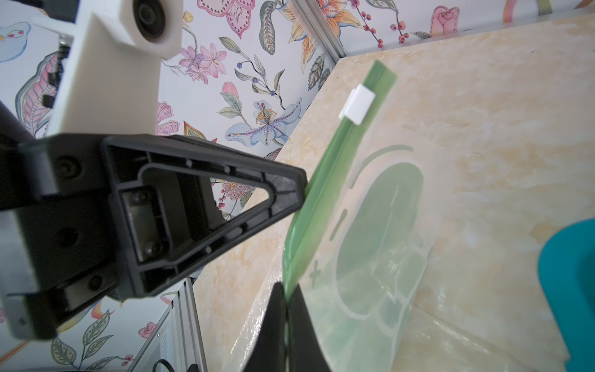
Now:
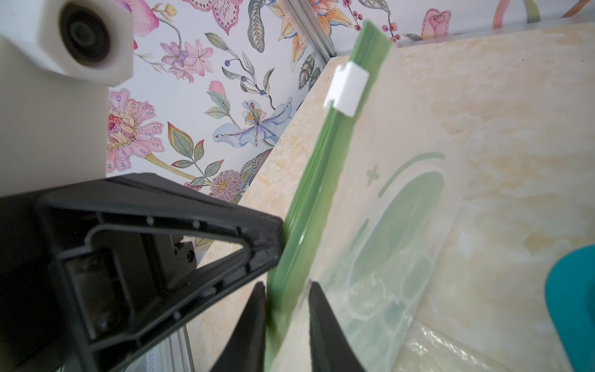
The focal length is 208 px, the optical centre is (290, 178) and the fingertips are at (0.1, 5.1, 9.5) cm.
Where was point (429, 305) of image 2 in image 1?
[432, 293]
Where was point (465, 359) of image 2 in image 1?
[467, 345]
